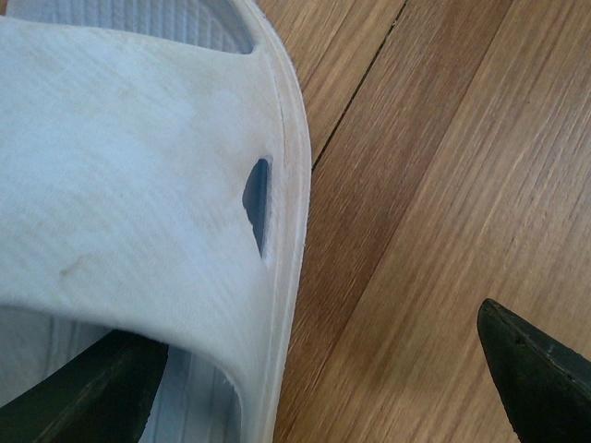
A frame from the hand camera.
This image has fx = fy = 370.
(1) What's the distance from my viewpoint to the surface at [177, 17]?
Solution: 10.9cm.
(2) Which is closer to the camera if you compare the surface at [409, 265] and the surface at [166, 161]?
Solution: The surface at [166, 161].
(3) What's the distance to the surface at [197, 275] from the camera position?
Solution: 6.9cm.
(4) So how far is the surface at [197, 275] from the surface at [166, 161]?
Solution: 2.2cm.
